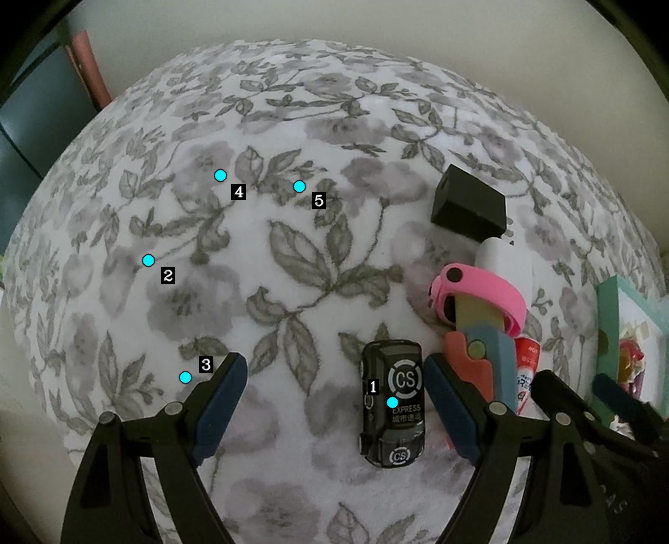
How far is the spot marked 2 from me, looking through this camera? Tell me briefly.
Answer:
Roughly 15.7 cm.
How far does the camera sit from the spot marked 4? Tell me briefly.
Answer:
Around 18.4 cm.
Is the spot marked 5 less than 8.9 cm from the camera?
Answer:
no
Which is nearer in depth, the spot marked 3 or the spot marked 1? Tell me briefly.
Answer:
The spot marked 1 is closer to the camera.
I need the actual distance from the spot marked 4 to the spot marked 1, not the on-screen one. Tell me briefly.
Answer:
roughly 20.4 cm
